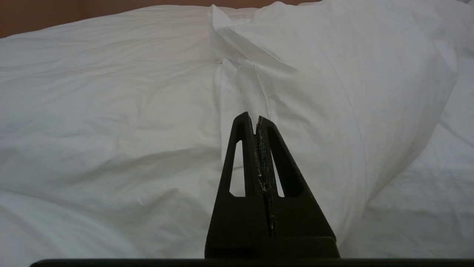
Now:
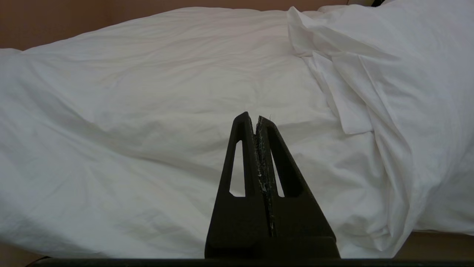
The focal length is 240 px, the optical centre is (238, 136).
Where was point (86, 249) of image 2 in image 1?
out of view
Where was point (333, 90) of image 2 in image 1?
[225, 109]
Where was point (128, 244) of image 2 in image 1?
out of view
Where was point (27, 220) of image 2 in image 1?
out of view
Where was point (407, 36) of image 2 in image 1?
[319, 40]
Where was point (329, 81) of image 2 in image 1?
[226, 97]
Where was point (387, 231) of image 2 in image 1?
out of view
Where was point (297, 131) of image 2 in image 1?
[174, 162]
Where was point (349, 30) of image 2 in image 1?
[253, 34]
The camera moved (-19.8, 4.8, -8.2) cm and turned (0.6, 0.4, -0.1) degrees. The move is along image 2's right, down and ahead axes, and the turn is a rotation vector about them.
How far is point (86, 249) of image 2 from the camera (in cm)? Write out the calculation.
Match in image 1: out of view, so can't triangulate
Depth by eye: about 37.6 cm
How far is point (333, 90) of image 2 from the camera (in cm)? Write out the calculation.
Match in image 1: (225, 109)
Lens distortion: small
Without the rotation = (225, 109) rotated by (-0.6, -0.4, 0.1) degrees = (223, 112)
Shift in x = 223 - 333 = -110 px
Pixels from centre = 223 - 238 = -15 px
Depth = (focal length * move right - pixels from centre * move ahead) / shift = (240 * (-19.8) - (-15) * (-8.2)) / (-110) = (-4752 - 123) / (-110) = -4875 / (-110) = 44.3 cm
